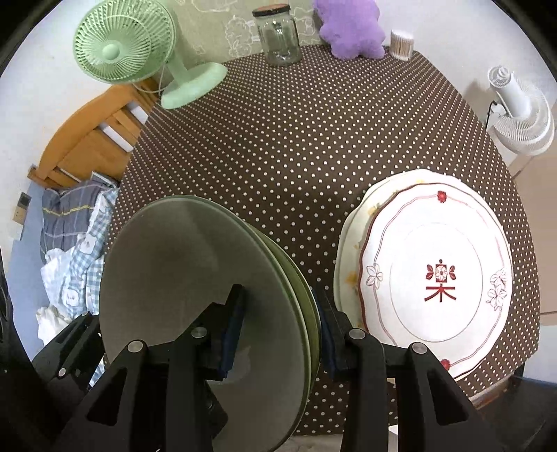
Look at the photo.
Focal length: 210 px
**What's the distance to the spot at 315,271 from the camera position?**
~8.3 in

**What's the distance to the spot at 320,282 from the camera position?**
~8.1 in

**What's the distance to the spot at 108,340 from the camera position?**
~3.5 in

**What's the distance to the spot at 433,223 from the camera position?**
~6.6 in

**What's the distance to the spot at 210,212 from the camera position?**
~3.5 in

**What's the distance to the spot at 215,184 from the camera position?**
~10.6 in

